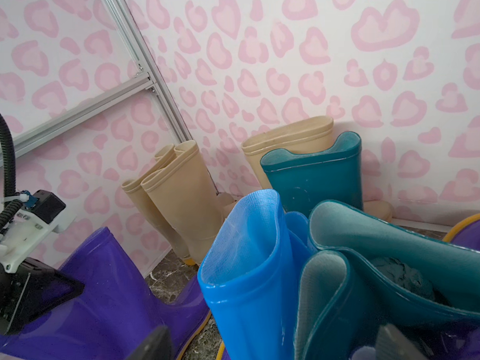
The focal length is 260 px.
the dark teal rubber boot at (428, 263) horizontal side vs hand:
right
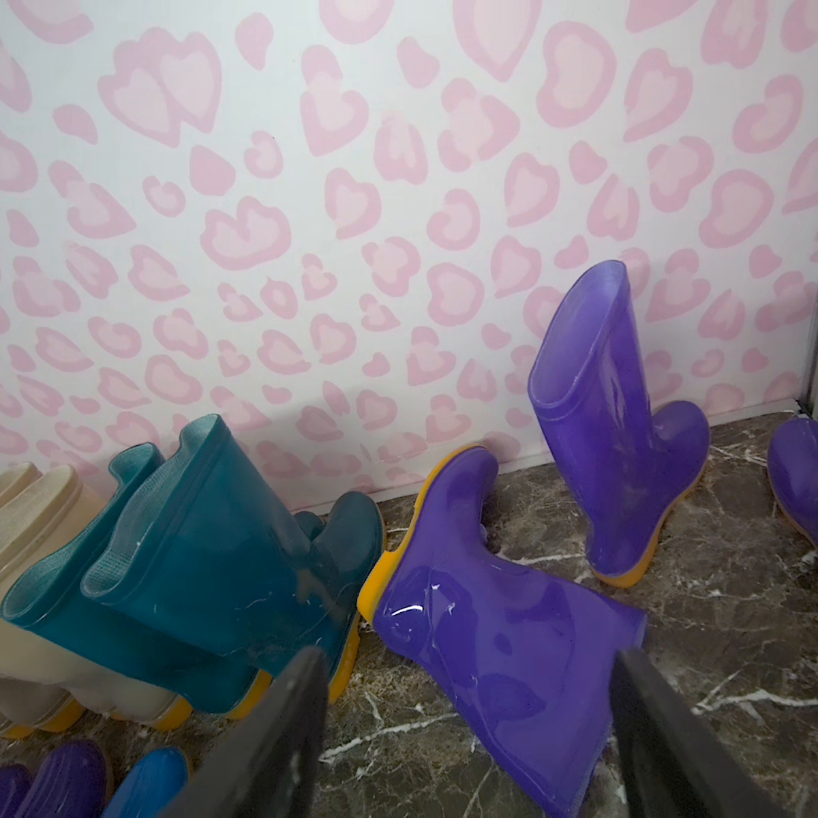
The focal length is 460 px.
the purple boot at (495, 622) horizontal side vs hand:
right
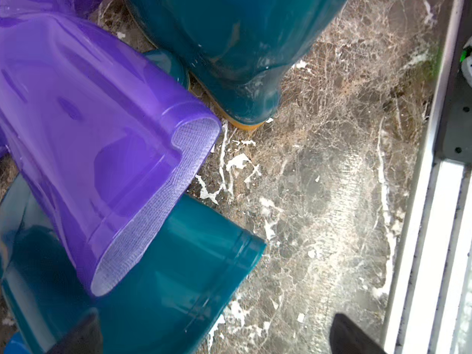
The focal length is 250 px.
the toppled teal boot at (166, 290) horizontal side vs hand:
left
